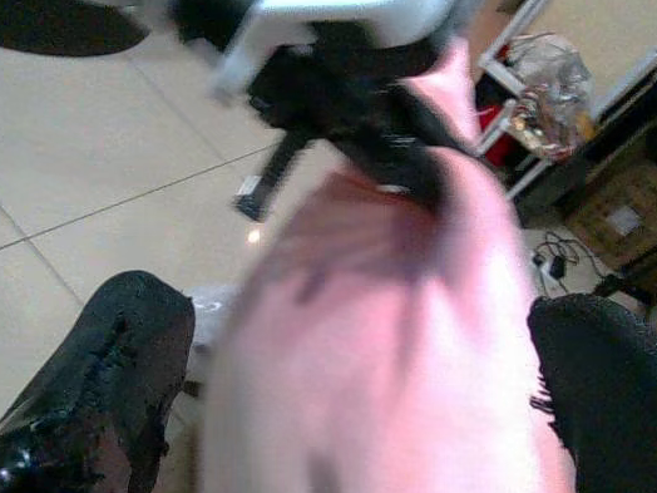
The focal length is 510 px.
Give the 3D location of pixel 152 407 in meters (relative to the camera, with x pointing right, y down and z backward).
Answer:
(-0.027, 0.025, -0.078)

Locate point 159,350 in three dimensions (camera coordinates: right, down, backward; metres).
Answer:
(-0.028, 0.017, -0.083)

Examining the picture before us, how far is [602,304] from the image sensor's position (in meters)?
0.084

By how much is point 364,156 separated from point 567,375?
0.163 m

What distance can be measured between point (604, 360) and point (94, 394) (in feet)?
0.243

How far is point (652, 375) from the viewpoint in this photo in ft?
0.224

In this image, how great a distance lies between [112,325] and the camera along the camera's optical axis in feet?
0.246

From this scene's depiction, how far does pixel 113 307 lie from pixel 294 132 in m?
0.153

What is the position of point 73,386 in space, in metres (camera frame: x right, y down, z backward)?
(-0.032, 0.017, -0.062)

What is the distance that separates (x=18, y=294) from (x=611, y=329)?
1.035 meters

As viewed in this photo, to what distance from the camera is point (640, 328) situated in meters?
0.076

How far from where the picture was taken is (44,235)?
977 mm

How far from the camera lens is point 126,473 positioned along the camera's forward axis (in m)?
0.070

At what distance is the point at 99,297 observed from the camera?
84mm

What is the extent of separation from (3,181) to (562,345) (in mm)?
1138

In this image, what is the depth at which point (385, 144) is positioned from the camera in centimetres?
23.3

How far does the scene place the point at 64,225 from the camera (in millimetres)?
998

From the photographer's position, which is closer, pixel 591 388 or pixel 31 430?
pixel 31 430

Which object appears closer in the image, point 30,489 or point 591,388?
point 30,489

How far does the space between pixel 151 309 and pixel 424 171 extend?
0.562ft
